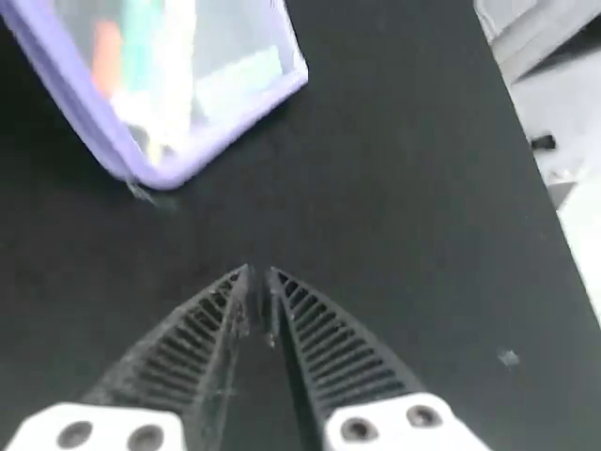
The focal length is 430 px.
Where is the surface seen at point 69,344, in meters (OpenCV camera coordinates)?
(-0.105, 0.058, 0.199)

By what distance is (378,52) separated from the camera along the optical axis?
0.342m

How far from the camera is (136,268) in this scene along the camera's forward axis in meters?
0.221

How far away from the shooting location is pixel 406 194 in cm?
33.7

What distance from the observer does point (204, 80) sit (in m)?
0.228

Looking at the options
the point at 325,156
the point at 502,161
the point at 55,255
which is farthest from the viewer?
the point at 502,161

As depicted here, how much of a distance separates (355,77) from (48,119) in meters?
0.212

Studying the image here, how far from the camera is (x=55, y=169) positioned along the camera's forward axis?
0.206 m

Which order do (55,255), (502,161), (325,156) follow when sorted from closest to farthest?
(55,255), (325,156), (502,161)

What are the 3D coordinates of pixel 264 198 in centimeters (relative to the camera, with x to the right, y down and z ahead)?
(-2.0, -1.3, 26.8)

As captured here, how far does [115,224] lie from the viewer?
0.719ft

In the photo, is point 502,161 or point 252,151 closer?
point 252,151

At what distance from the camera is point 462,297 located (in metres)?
0.355

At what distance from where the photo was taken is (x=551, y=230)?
0.450m

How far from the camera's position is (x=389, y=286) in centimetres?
31.4

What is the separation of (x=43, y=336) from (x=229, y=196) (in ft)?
0.385

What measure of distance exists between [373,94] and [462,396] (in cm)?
24.8

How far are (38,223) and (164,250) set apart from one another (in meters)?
0.060

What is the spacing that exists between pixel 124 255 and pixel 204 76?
0.337ft

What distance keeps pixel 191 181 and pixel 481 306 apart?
269 mm

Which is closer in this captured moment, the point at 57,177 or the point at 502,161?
the point at 57,177

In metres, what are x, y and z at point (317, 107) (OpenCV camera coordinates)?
(0.016, -0.079, 0.301)

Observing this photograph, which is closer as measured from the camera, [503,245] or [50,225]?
[50,225]
